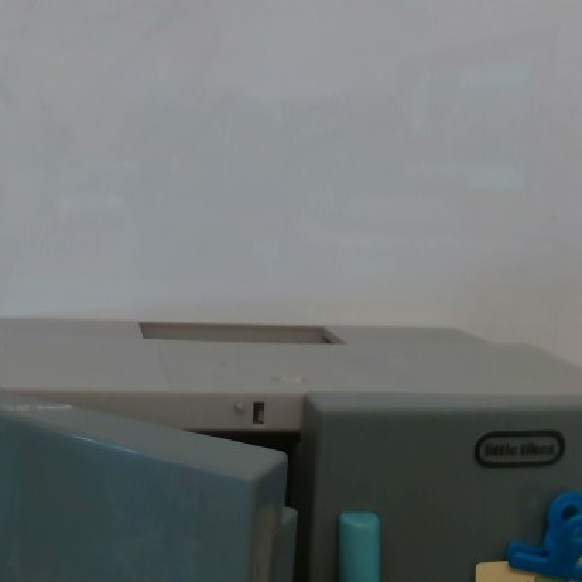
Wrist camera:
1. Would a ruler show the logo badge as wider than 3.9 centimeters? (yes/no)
No.
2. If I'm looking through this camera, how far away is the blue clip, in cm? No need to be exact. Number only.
43
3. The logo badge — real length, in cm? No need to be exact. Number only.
4
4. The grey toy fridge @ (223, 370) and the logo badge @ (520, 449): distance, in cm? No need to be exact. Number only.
16
